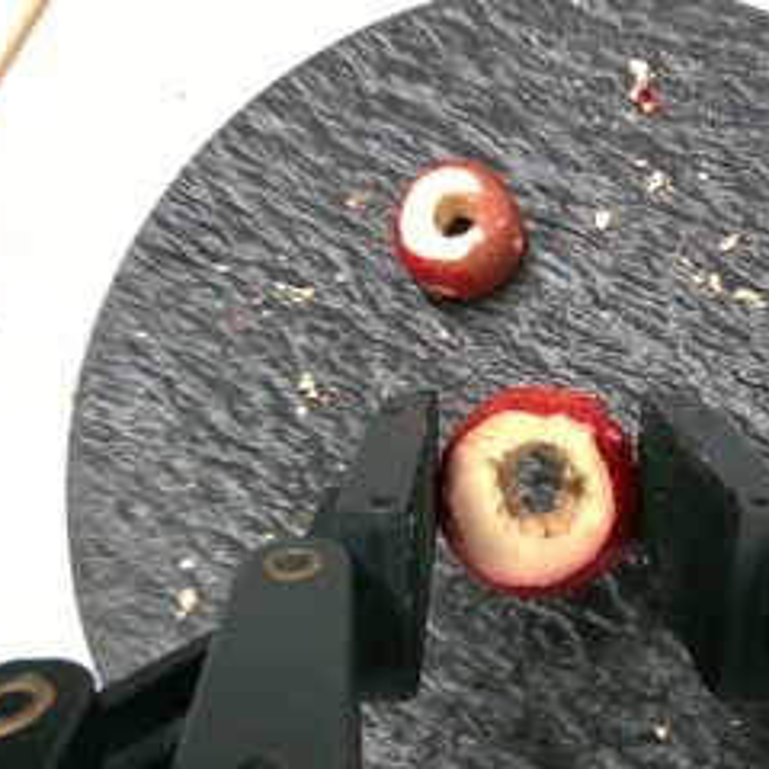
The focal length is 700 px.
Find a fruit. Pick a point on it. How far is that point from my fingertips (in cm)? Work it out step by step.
Where the fingertips would meet: at (533, 437), depth ≈ 11.2 cm
Fruit: at (539, 549), depth ≈ 9.7 cm
Forward = object depth - fingertip depth = 9.7 - 11.2 = -1.5 cm
Right of the fingertips ≈ 0.0 cm
Down from the fingertips ≈ 1.5 cm
Total distance = √(forward² + right² + down²) = √((-1.5)² + 0.0² + 1.5²) = 2.1 cm
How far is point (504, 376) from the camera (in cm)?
16.0
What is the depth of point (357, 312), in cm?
17.1
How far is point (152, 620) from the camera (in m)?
0.16
